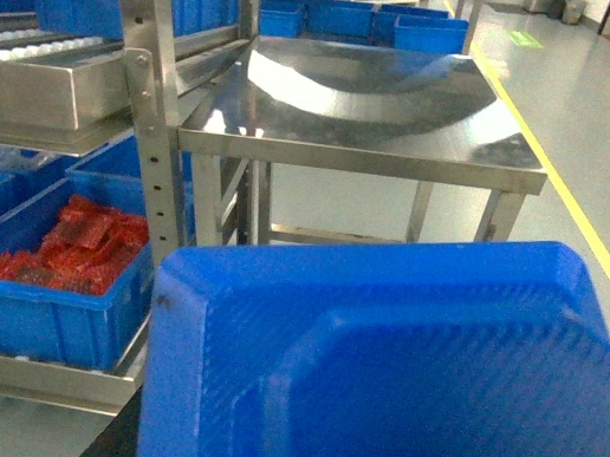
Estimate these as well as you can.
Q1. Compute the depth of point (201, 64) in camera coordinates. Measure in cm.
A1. about 84.0 cm

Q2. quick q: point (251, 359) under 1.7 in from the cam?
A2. nope

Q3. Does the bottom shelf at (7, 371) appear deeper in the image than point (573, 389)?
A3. yep

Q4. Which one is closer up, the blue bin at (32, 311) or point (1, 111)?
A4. point (1, 111)

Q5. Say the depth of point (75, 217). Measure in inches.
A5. about 45.4 in

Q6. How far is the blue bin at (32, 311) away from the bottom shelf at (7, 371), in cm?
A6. about 14.1 cm

